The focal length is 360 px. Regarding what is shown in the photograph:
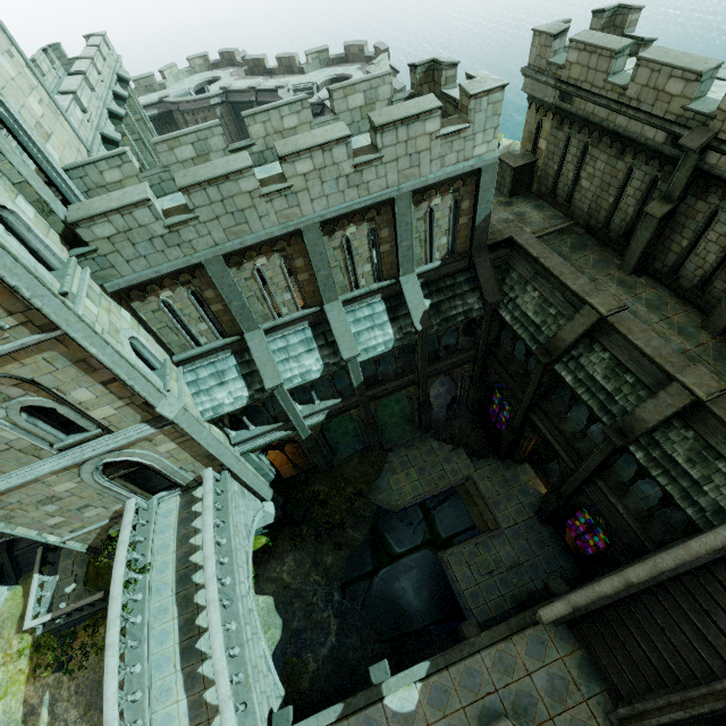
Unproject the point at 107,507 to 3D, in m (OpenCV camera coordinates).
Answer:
(-10.23, 5.78, 14.52)

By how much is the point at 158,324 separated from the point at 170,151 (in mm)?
5618

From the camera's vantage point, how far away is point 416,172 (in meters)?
11.5

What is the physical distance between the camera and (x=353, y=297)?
14461mm

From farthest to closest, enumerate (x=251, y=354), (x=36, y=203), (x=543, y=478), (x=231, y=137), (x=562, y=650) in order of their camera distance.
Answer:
(x=231, y=137)
(x=543, y=478)
(x=251, y=354)
(x=562, y=650)
(x=36, y=203)

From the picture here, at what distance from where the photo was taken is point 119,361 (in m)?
9.98

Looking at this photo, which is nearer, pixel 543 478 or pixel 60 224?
pixel 60 224

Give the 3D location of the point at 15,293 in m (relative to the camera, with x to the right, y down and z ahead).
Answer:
(-7.47, -1.50, 7.80)

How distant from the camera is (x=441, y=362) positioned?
58.3ft

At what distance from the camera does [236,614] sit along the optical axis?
11.9m

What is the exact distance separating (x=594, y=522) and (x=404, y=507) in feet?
29.2

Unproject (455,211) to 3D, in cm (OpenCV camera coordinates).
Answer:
(341, -559, 1340)

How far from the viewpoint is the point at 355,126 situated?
13.1 meters

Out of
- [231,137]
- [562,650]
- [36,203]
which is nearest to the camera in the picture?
[36,203]

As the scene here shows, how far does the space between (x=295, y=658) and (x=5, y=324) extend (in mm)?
16777

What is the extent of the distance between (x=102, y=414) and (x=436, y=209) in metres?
12.9

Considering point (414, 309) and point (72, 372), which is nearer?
point (72, 372)

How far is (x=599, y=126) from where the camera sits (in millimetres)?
13258

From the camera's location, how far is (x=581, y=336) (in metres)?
12.5

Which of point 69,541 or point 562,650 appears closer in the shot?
point 562,650

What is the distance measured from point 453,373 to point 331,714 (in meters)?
17.5

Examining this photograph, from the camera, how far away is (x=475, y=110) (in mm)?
10719

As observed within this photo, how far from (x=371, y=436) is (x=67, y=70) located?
30.0m
